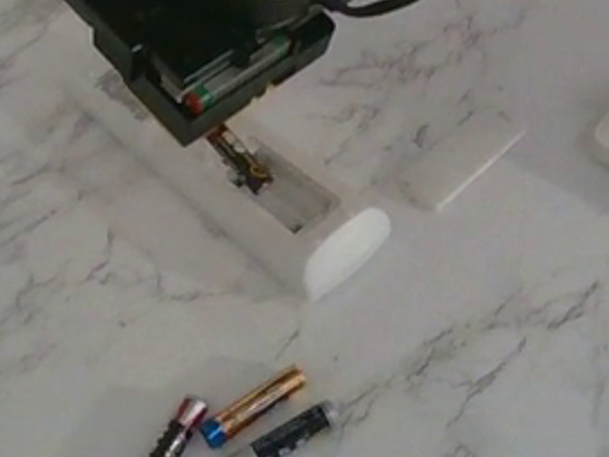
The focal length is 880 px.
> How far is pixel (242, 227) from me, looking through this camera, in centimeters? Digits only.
36.5
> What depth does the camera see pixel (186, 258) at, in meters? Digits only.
0.381
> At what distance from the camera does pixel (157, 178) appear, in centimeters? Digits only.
40.9
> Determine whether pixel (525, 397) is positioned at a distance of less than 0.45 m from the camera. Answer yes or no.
yes
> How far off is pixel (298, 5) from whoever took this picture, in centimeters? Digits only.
27.7
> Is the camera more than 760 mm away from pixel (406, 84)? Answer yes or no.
no
